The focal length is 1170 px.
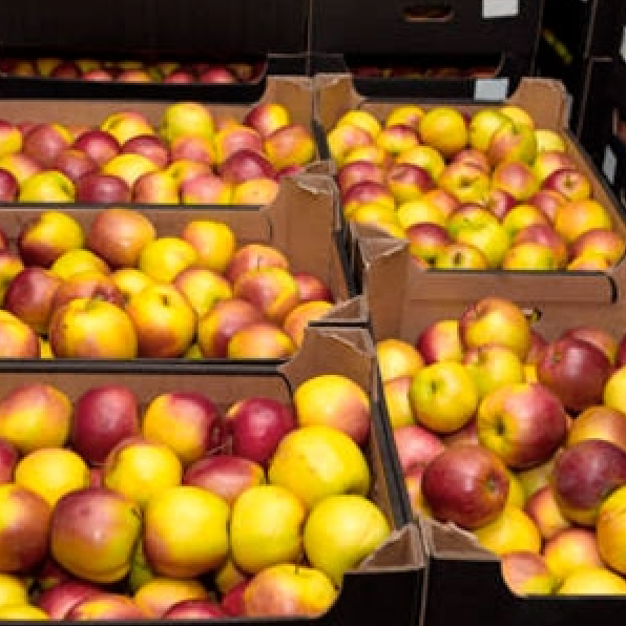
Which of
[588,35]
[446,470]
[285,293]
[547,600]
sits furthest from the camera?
[588,35]

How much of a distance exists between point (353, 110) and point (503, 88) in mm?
575

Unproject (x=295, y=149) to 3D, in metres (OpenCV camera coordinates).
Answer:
(-0.04, -0.33, 2.37)

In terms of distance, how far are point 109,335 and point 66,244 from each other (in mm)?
344

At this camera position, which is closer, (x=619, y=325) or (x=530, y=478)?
(x=530, y=478)

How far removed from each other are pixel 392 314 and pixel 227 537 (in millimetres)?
626

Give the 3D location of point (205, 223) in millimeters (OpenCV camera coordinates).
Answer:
(-185, -155, 2023)

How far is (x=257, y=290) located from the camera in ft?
6.15

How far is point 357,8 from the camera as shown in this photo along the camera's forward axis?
9.59 feet

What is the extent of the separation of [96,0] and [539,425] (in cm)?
176

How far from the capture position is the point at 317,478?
4.70ft

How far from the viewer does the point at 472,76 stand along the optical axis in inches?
126

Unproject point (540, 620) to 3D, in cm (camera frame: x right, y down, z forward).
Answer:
(24, 32, 124)

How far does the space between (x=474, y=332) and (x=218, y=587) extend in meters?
0.61

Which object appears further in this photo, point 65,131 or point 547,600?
point 65,131

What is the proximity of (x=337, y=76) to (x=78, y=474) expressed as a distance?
4.68 ft

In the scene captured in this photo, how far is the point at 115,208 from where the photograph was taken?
2.01 meters

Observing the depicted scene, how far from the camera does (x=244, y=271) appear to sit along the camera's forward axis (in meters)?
1.97

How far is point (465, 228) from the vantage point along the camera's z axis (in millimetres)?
2153

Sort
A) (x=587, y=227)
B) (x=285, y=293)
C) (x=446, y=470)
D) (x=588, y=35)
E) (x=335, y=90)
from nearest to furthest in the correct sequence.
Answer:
1. (x=446, y=470)
2. (x=285, y=293)
3. (x=587, y=227)
4. (x=335, y=90)
5. (x=588, y=35)

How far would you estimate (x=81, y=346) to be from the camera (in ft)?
5.55

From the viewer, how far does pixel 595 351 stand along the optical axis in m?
1.76

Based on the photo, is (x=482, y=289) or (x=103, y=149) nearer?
(x=482, y=289)
